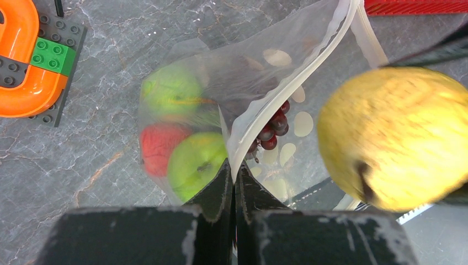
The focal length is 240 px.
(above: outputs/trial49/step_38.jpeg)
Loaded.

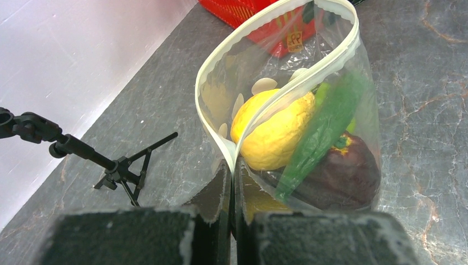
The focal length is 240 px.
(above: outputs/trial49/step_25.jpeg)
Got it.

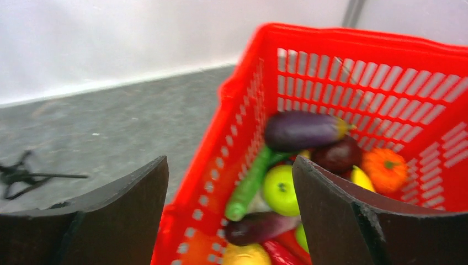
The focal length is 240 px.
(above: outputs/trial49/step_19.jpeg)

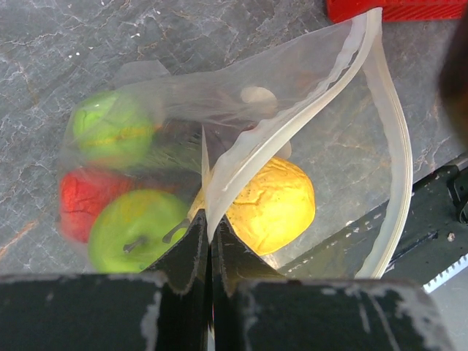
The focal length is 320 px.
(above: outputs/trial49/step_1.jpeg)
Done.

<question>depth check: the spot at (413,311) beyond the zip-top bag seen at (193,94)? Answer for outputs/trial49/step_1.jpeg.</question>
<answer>No.</answer>
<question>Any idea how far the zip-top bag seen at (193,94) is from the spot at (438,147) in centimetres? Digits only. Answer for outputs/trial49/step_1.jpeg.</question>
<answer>32.4</answer>
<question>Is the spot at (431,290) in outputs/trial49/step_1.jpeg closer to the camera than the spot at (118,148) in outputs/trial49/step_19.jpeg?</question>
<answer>Yes.</answer>
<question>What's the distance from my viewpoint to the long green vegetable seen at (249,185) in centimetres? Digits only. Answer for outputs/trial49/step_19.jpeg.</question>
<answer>34.9</answer>
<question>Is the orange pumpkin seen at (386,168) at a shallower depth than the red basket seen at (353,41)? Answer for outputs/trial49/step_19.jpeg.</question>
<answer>No.</answer>
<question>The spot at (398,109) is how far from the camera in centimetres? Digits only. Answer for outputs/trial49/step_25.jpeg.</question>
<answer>33.0</answer>
